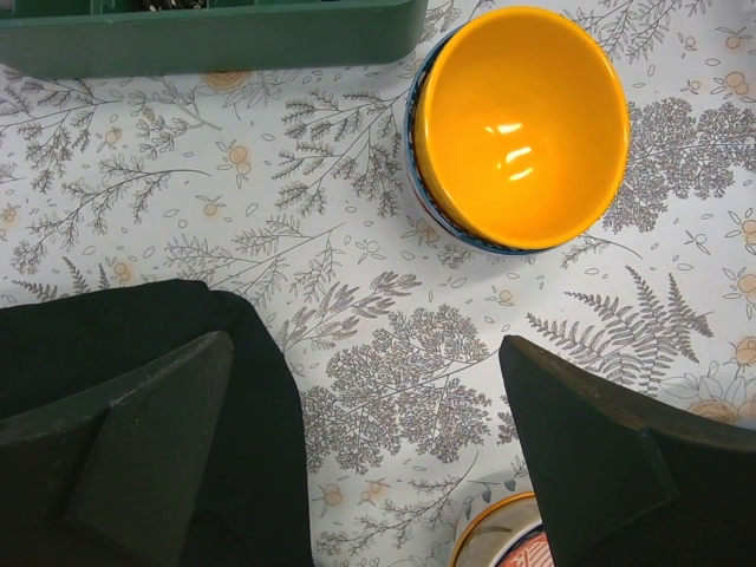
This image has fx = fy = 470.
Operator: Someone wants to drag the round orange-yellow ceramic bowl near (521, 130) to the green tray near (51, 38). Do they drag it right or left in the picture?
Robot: left
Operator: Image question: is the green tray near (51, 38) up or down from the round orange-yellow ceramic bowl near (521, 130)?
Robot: up
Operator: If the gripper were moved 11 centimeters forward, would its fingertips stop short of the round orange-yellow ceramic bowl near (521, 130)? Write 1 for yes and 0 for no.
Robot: 1
